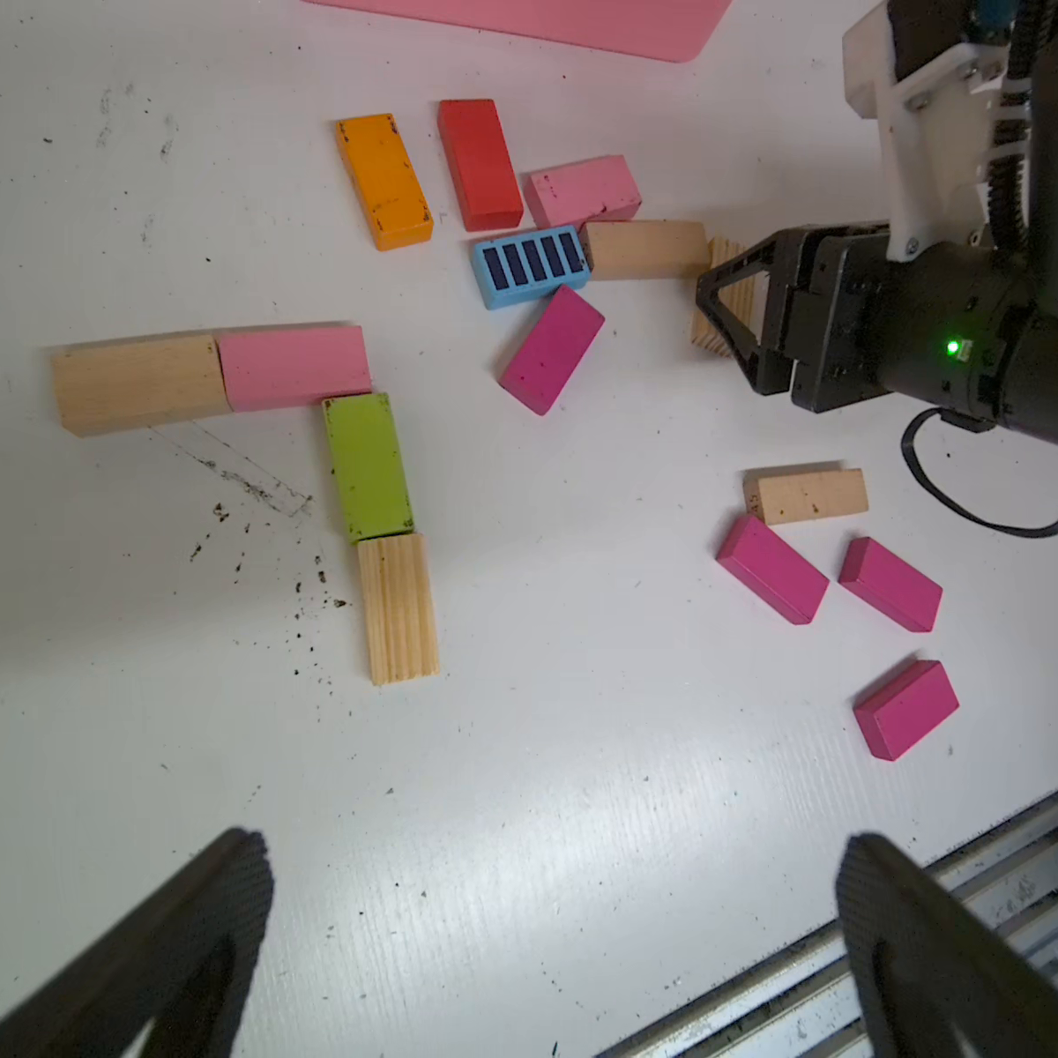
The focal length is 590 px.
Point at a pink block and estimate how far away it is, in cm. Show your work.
Pixel: (756, 556)
Edge pixels: (730, 533), (817, 607)
Size in pixels = sqrt((817 - 730)**2 + (607 - 533)**2) = 114 px
Actual size ~ 6.2 cm
Distance = focal length * actual size / size in pixels = 590 * 6.2 / 114 = 32.1 cm
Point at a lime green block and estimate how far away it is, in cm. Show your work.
Pixel: (357, 416)
Edge pixels: (354, 396), (381, 536)
Size in pixels = sqrt((381 - 354)**2 + (536 - 396)**2) = 143 px
Actual size ~ 6.0 cm
Distance = focal length * actual size / size in pixels = 590 * 6.0 / 143 = 24.8 cm
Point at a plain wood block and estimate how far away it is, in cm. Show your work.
Pixel: (392, 556)
Edge pixels: (364, 613), (432, 605)
Size in pixels = sqrt((432 - 364)**2 + (613 - 605)**2) = 68 px
Actual size ~ 2.9 cm
Distance = focal length * actual size / size in pixels = 590 * 2.9 / 68 = 25.2 cm
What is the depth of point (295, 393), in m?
0.256
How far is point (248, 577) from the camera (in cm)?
25.3
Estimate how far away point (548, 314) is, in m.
0.299
